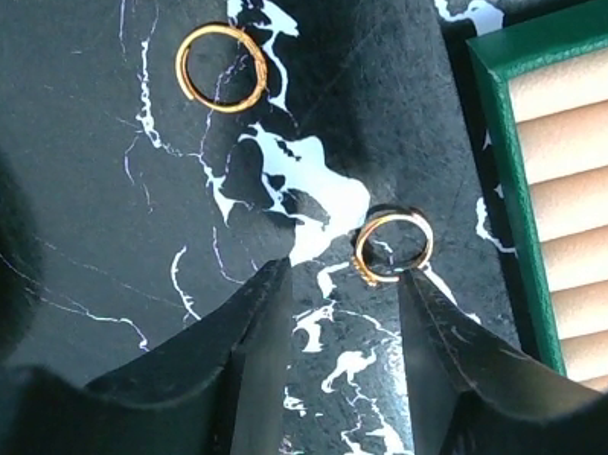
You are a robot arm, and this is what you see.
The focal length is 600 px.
How far is the surface at (445, 210) from where the picture was taken? Measure in mm.
158 mm
Tell me how far into the scene the surface at (314, 251) sits, measured from the camera. Measure in mm.
167 mm
Camera-to-surface at (535, 178) range? Measure in mm.
131 mm
Does the surface at (518, 125) appear deeper in the image than the surface at (226, 169)? (yes/no)
no
Give me the direct distance from the surface at (366, 268) to the surface at (518, 125). Measure in mm.
61 mm
What depth would a depth sensor at the camera report for the surface at (366, 268)? Measure in mm.
168 mm
